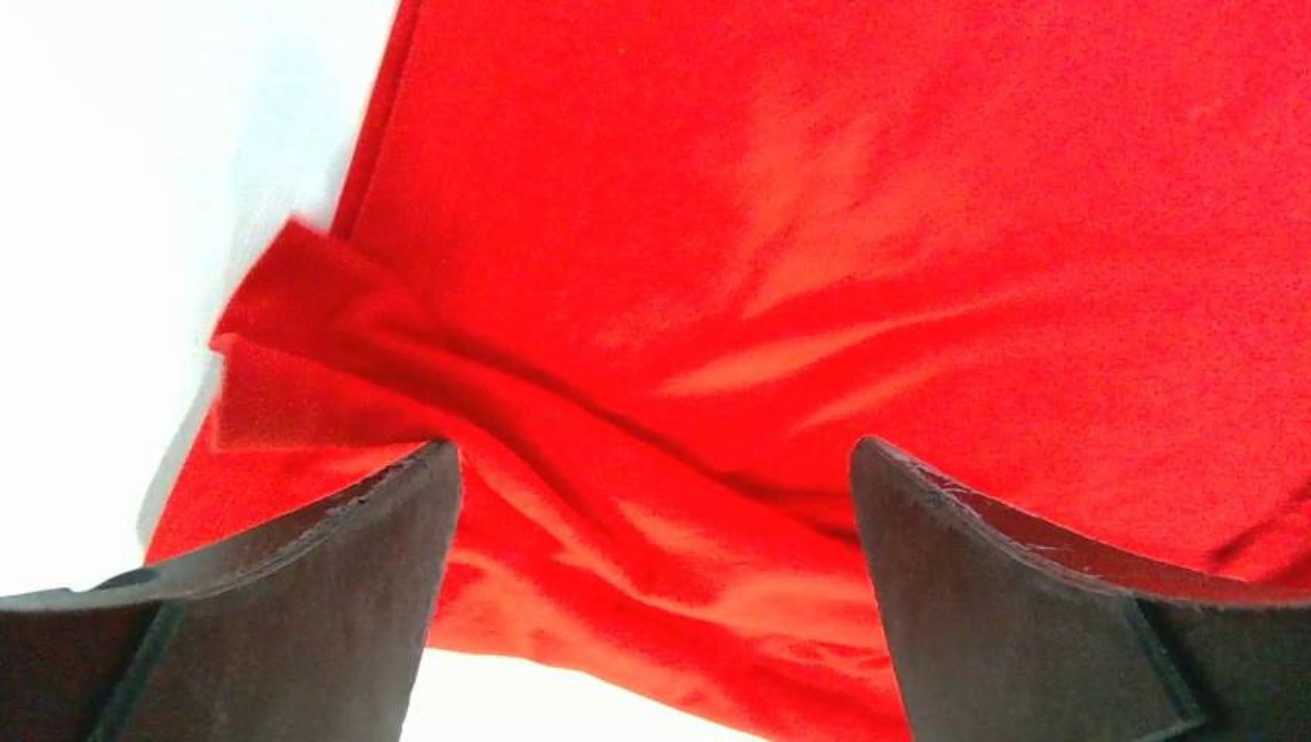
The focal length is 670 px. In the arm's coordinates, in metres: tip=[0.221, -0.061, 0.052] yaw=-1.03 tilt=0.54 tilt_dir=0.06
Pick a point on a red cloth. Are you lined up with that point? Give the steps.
Red cloth: at (739, 232)
Where the gripper would land: (614, 383)
Error right in the image ≈ 0.035 m
Error up in the image ≈ 0.039 m
Image right, in the arm's axes = (cos(yaw), sin(yaw)) = (cos(-1.03), sin(-1.03)) = (0.515, -0.857)
Image up, in the arm's axes = (-sin(yaw), cos(yaw)) = (0.857, 0.515)
Move = error right * image right + error up * image up = 0.035 * (0.515, -0.857) + 0.039 * (0.857, 0.515) = (0.051, -0.010) m
Goal = tip + move = (0.221, -0.061) + (0.051, -0.010) = (0.272, -0.071) m
Distance to move = sqrt(0.051^2 + (-0.010)^2) = 0.052 m
Lined up (within 0.02 m)? 0.052 >= 0.02, so no
